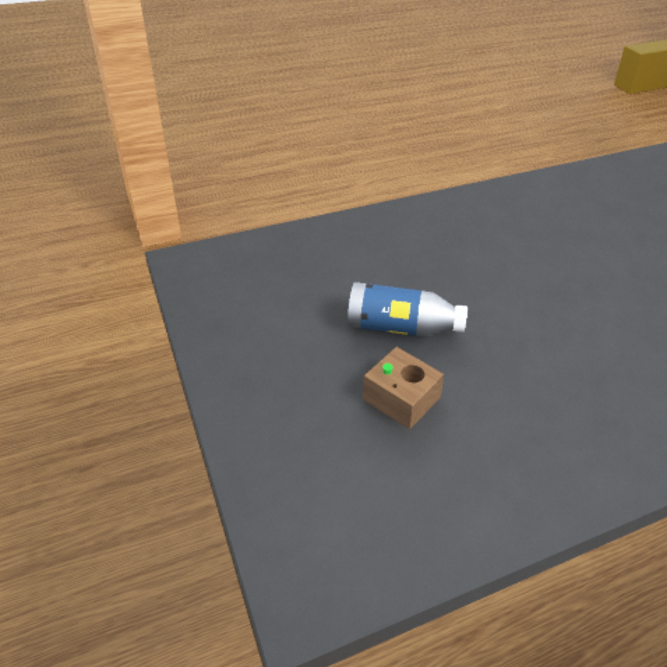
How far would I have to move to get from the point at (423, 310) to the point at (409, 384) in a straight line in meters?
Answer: 0.106 m.
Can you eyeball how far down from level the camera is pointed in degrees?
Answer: 44 deg.
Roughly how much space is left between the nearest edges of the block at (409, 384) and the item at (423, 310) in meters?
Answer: 0.044 m.
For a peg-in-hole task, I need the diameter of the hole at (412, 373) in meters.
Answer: 0.025 m.
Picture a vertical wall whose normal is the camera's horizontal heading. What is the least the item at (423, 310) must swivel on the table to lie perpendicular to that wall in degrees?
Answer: 79 deg.
